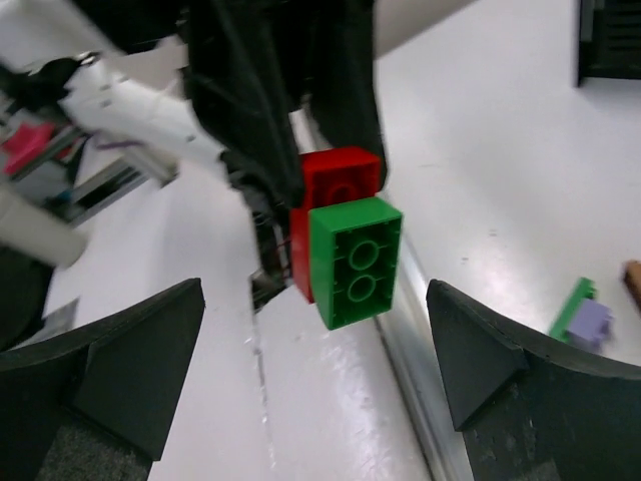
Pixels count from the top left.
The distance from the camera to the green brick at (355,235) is 15.5 centimetres.
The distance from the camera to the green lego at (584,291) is 31.7 centimetres.
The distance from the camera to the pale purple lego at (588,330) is 30.2 centimetres.
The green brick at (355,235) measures 3.6 centimetres across.
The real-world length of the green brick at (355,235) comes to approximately 5.2 centimetres.
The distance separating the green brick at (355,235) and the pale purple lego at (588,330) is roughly 25.2 centimetres.
